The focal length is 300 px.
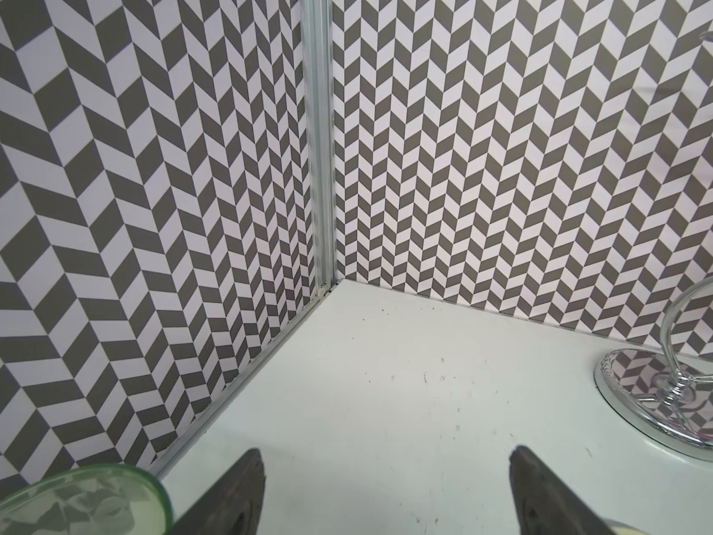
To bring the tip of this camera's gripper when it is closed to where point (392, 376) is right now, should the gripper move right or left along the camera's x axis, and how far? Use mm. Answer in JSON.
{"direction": "right", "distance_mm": 43}

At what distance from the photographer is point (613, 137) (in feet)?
1.227

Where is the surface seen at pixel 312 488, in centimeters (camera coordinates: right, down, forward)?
(-3.9, 18.5, 25.7)

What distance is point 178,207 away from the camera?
0.985 ft

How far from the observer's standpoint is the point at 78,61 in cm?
22.0

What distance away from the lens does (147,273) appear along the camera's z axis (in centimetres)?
28.3

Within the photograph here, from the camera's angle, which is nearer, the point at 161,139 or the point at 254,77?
the point at 161,139

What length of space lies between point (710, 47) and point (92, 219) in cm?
61.2

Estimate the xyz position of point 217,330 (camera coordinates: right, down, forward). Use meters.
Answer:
(-0.166, 0.074, 0.369)

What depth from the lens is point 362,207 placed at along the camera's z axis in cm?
54.0

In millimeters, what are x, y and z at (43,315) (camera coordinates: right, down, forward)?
(-218, 32, 221)

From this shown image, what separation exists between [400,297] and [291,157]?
0.283 m

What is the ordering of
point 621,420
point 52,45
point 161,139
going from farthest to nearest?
point 621,420, point 161,139, point 52,45

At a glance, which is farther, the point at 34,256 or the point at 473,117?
the point at 473,117

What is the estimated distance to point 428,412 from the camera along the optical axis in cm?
32.8

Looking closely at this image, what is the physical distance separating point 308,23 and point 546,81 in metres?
0.314

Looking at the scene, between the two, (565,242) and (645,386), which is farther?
(565,242)

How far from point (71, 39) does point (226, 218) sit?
169 mm

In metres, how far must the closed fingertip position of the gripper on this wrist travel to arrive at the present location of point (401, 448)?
0.233

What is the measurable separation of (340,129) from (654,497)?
56.5cm

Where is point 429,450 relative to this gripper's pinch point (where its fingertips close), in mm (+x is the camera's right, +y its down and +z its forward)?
(69, 117, 197)

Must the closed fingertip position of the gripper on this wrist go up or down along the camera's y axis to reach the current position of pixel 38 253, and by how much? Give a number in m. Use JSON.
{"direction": "up", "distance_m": 0.065}

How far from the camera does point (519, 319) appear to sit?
0.498m

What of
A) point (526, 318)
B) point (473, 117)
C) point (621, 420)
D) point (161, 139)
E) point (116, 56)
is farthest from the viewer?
point (526, 318)

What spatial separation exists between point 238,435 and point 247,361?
0.132 m

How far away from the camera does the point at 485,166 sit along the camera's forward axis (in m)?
0.442

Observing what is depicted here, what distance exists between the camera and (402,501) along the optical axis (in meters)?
0.247
